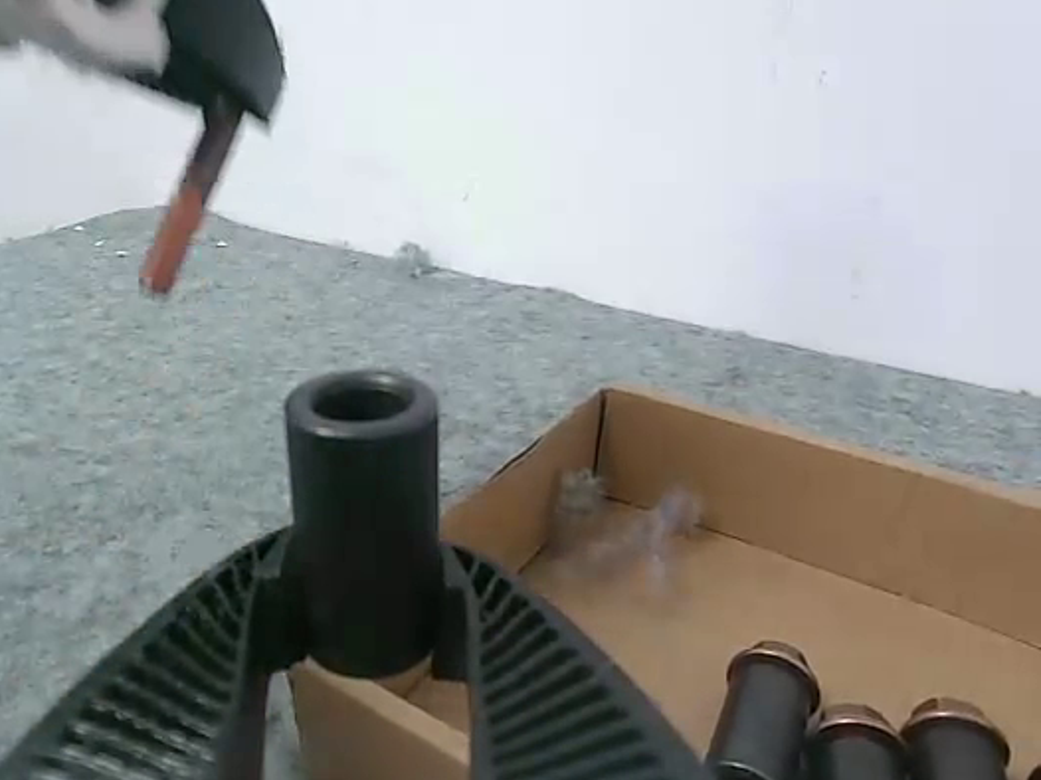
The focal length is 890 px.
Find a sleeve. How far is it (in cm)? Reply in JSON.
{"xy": [365, 482], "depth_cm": 10.2}
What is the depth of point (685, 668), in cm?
24.2
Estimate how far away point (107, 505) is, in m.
0.321
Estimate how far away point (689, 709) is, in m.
0.230
